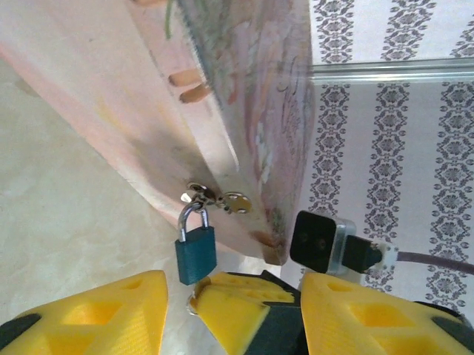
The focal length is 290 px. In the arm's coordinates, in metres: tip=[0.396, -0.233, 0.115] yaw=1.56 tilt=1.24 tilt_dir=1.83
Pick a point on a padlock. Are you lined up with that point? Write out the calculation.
Padlock: pixel (196, 257)
Going straight down, the gripper lands at: (27, 242)
Gap right in the image ≈ 0.045 m
Gap up in the image ≈ -0.017 m
Image right, in the arm's axes = (cos(yaw), sin(yaw)) = (cos(1.56), sin(1.56)) = (0.011, 1.000)
Image up, in the arm's axes = (-sin(yaw), cos(yaw)) = (-1.000, 0.011)
Move = gap right * image right + gap up * image up = 0.045 * (0.011, 1.000) + (-0.017) * (-1.000, 0.011) = (0.017, 0.045) m
New position = tip + move = (0.396, -0.233) + (0.017, 0.045) = (0.413, -0.188) m
Distance to move = sqrt(0.017^2 + 0.045^2) = 0.048 m
Lined up (within 0.02 m)? 0.048 >= 0.02, so no
